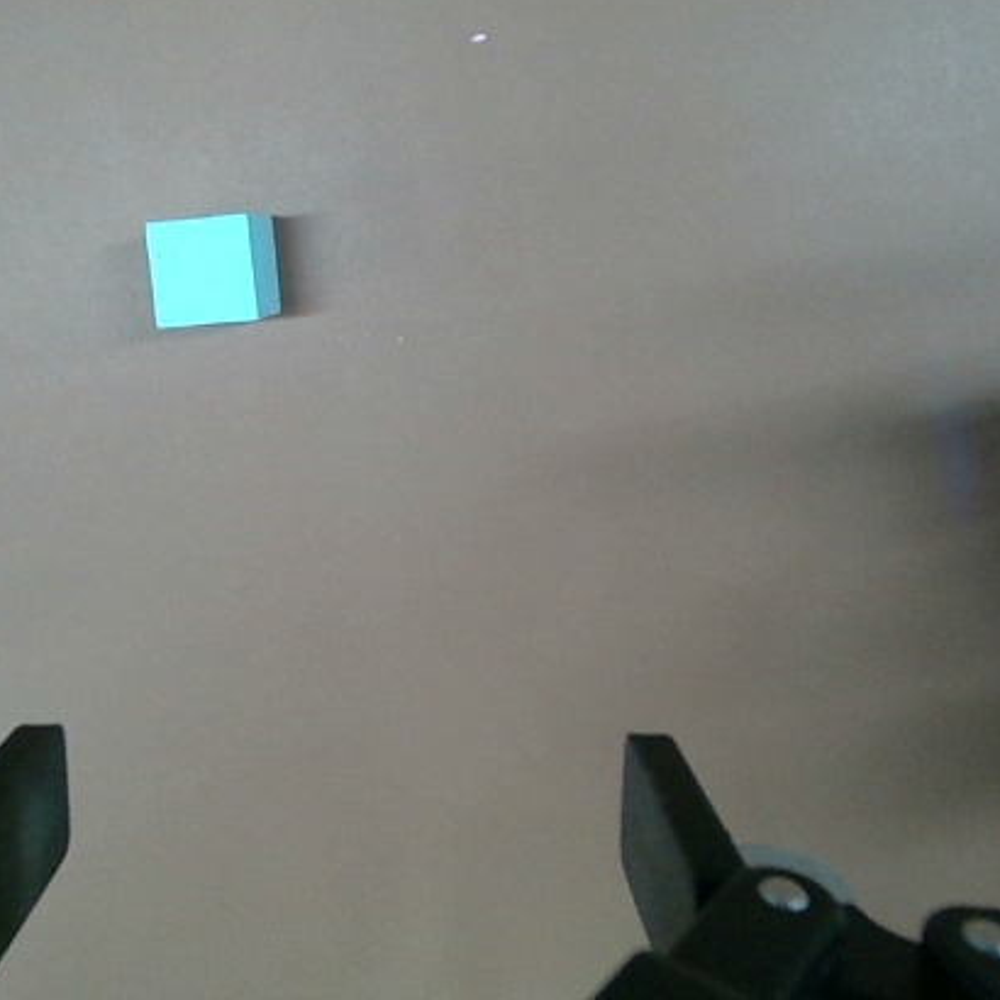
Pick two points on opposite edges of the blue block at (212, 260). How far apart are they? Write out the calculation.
Physical span ≈ 5.9 cm
Edges: (208, 218), (219, 325)
Apparent span = √((219 − 208)² + (325 − 218)²) = 108 px
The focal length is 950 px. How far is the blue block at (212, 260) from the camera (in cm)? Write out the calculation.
Distance from the camera = focal length × physical span ÷ apparent span = 950 × 5.9 ÷ 108 = 51.9 cm
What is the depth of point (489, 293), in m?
0.572
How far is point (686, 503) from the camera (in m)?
0.584
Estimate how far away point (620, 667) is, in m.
0.606
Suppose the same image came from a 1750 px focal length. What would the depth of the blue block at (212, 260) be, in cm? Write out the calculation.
Distance from the camera = focal length × physical span ÷ apparent span = 1750 × 5.9 ÷ 108 = 95.6 cm
